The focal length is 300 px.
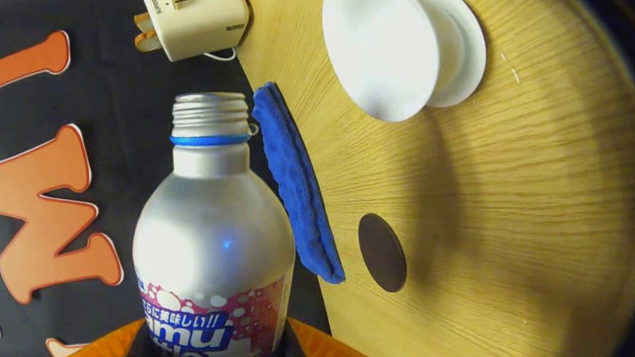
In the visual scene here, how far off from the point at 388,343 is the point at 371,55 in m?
0.350

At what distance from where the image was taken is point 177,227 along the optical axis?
81 mm

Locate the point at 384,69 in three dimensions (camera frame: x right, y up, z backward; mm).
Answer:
(35, 56, -129)

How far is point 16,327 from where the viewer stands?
341 millimetres

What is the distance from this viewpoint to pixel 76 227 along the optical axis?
0.427 m

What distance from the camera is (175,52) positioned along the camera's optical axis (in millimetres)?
455

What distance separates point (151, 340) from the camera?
9.7 centimetres

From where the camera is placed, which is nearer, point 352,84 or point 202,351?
point 202,351

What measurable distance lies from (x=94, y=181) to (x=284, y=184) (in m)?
0.366

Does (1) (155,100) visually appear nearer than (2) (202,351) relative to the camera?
No

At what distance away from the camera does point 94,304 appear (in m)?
0.438

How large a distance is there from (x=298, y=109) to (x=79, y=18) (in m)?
0.526

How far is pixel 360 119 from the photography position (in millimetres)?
276

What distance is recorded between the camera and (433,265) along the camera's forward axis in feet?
0.724

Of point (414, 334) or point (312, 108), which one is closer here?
point (414, 334)

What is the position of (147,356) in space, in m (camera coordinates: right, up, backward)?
(-0.064, -0.086, -0.087)

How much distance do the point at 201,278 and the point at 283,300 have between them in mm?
39
